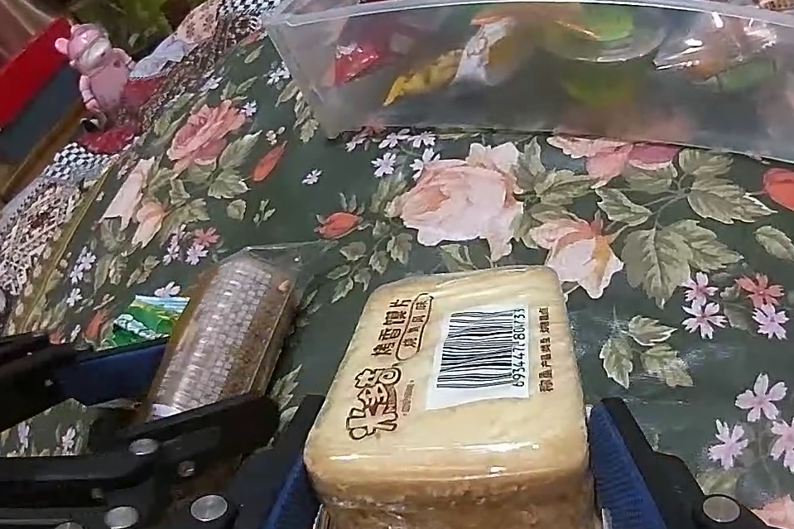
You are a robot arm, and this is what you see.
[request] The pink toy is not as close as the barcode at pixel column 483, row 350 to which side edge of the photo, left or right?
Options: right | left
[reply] right
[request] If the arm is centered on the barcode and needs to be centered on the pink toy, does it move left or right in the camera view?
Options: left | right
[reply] left
